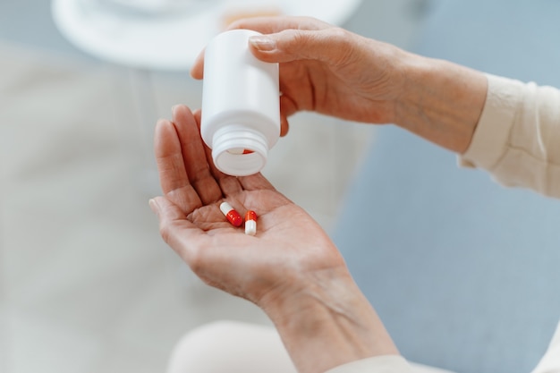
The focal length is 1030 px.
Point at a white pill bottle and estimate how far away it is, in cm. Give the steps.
Position in the image: (238, 105)
Edges: (234, 29), (245, 174)
Span in pixels = √((245 − 234)² + (174 − 29)²) = 145 px
Physical span ≈ 9.8 cm
Distance from the camera = focal length × physical span ÷ span in pixels = 1030 × 9.8 ÷ 145 = 69.6 cm
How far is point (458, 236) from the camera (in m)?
0.891
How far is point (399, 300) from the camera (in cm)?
86.6
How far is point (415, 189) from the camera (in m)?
0.940
